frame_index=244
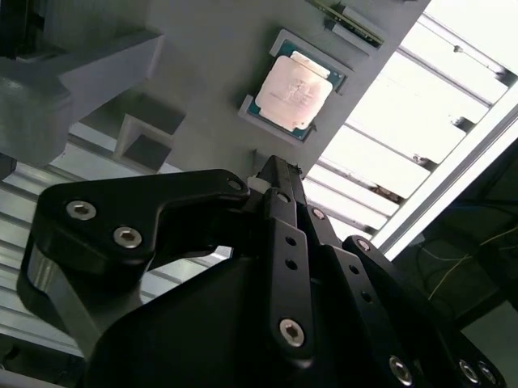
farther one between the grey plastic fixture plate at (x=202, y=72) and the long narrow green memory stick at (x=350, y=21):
the grey plastic fixture plate
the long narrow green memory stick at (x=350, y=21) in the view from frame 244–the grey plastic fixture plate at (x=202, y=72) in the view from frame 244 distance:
104 mm
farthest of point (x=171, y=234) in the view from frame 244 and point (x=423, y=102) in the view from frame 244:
point (x=423, y=102) in the view from frame 244
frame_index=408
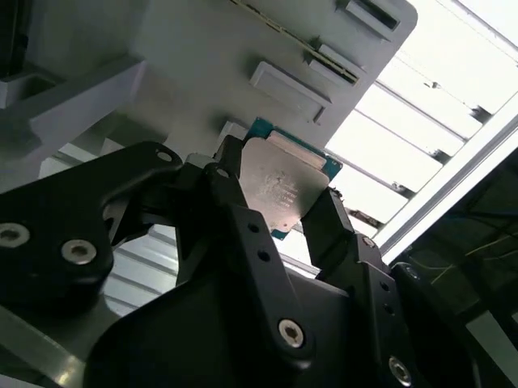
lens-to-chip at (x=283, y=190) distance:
147 mm
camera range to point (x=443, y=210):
280 mm
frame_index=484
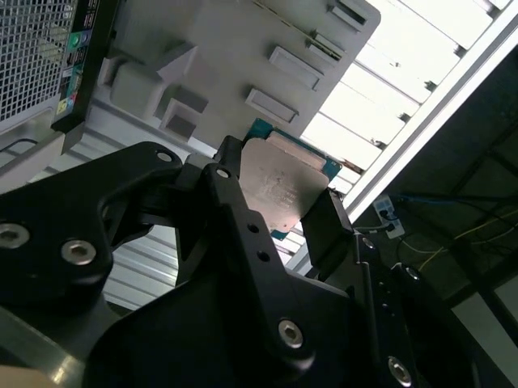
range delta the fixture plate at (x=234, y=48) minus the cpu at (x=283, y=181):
176 mm
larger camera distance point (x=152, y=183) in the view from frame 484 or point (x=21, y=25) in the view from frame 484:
point (x=21, y=25) in the view from frame 484
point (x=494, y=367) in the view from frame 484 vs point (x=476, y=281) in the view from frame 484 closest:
point (x=494, y=367) in the view from frame 484
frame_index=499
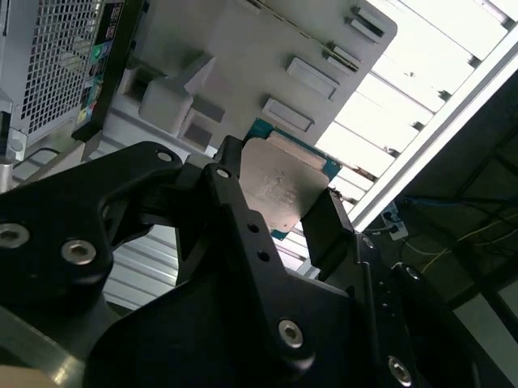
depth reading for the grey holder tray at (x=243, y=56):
325 mm
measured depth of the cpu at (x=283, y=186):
146 mm
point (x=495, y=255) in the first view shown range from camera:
1308 mm
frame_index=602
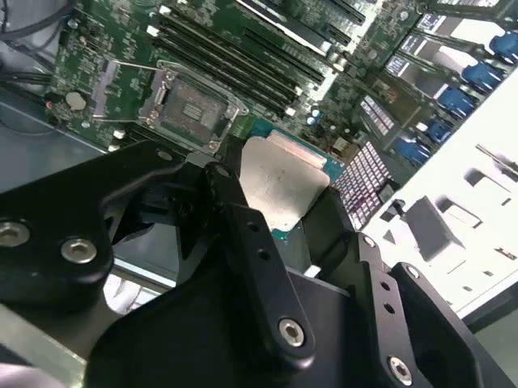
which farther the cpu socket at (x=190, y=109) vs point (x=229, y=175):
the cpu socket at (x=190, y=109)
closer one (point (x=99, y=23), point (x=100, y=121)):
point (x=99, y=23)
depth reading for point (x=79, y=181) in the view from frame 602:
76 mm
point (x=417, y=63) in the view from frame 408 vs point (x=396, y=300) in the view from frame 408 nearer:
point (x=396, y=300) in the view from frame 408
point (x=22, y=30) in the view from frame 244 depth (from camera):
210 mm
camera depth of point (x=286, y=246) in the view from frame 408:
311 mm
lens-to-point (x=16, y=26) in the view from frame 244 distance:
208 mm
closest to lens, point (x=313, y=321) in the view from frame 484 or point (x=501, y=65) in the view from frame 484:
point (x=313, y=321) in the view from frame 484
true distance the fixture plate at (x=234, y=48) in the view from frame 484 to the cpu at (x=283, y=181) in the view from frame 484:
228 mm
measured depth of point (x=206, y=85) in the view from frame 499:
341 mm
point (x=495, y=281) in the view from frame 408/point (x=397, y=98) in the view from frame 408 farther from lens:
point (x=495, y=281) in the view from frame 408
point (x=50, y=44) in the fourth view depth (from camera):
218 mm
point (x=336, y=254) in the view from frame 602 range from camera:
123 mm
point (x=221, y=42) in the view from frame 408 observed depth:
212 mm
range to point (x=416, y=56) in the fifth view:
274 mm
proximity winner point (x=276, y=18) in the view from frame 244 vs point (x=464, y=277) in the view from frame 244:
point (x=276, y=18) in the view from frame 244
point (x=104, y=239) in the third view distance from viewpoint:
66 mm
